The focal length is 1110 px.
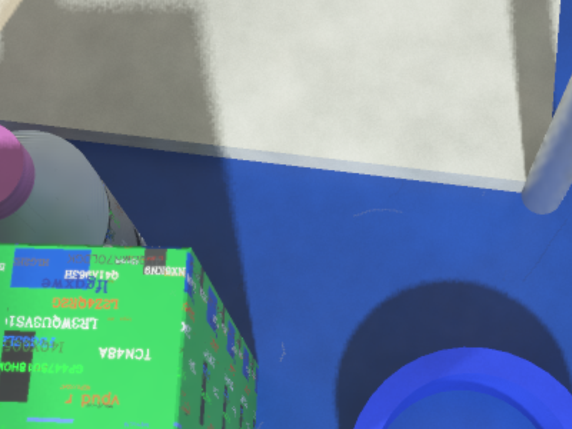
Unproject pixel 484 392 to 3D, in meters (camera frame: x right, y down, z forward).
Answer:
(0.083, 0.074, 0.466)

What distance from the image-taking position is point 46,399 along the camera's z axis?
0.278m

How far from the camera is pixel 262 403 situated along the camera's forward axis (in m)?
0.473

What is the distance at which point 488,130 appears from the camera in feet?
1.589

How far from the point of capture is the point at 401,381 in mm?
424

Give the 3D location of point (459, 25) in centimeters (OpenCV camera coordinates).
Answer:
(7.9, -8.6, 50.0)

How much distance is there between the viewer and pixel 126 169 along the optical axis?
0.507 m

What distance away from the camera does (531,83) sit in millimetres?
489

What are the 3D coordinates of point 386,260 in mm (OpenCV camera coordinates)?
(44, 20, 487)

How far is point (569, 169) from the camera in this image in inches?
16.93

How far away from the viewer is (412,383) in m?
0.424

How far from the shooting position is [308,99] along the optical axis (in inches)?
19.45
